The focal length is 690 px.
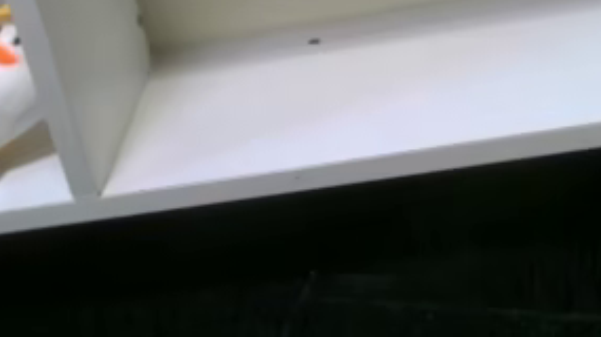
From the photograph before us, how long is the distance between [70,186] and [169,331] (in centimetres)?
10.1

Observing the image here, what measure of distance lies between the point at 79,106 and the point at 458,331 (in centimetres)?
20.6

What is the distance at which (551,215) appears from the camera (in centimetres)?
39.9

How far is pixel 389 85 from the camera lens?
37.6 centimetres

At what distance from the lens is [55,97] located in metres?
0.287

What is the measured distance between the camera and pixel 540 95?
340 millimetres

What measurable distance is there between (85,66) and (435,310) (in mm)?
208

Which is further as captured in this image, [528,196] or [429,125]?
[528,196]

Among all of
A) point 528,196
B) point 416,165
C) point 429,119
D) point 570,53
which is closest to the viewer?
point 416,165

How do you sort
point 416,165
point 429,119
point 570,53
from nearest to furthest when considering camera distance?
1. point 416,165
2. point 429,119
3. point 570,53

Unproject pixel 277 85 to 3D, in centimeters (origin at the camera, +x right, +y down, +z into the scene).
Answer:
(-1.4, -4.8, 39.9)

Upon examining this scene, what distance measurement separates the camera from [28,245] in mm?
457

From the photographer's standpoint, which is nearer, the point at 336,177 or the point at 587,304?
the point at 336,177

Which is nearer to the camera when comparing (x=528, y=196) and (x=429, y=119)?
(x=429, y=119)

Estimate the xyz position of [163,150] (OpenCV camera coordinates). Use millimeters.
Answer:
(-69, -9, 344)

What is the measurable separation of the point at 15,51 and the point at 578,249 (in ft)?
0.993

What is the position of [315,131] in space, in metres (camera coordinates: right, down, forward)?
(0.007, -0.018, 0.340)

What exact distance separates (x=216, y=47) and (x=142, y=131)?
0.121m

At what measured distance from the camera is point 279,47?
0.451m

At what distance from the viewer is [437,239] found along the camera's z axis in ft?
1.302

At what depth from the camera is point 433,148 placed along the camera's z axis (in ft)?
1.017

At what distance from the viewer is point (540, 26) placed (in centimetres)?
41.8

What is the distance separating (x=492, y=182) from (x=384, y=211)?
0.228 ft
